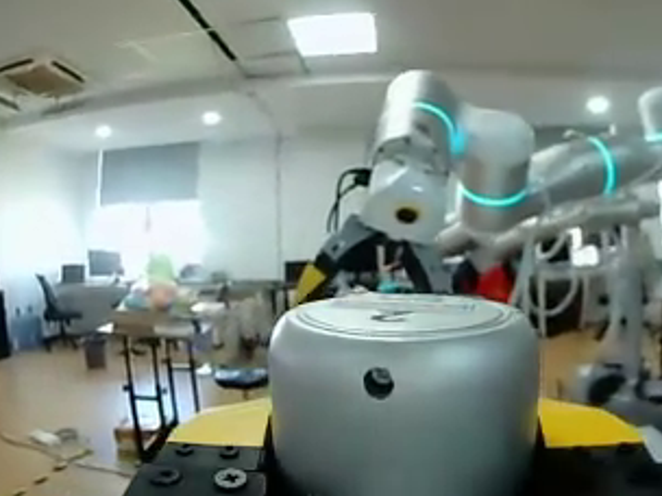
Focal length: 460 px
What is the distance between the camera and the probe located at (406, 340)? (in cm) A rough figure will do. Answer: 7cm
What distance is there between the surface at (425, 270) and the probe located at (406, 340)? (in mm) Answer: 414mm
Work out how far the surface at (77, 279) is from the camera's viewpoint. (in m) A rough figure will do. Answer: 5.12m
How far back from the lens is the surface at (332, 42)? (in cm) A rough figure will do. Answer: 321cm
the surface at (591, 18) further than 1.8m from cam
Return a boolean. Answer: true
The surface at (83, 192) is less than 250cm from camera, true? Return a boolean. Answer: false
